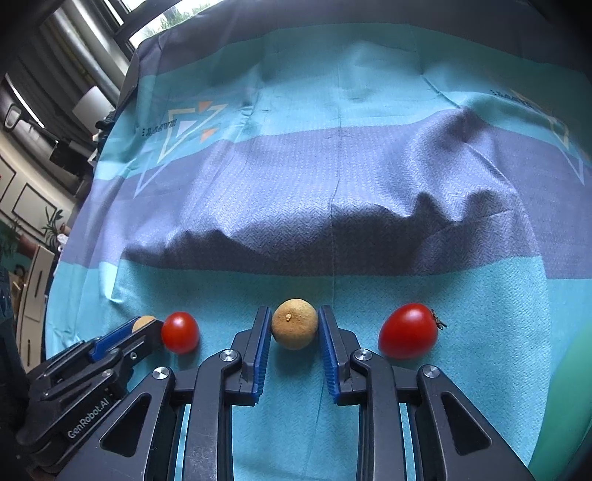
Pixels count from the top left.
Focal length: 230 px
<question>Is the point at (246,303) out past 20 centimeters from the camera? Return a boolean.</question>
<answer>false</answer>
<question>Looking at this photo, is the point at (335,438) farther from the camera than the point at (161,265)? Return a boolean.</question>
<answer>false</answer>
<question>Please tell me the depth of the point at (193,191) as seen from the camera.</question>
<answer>18.9 centimeters</answer>
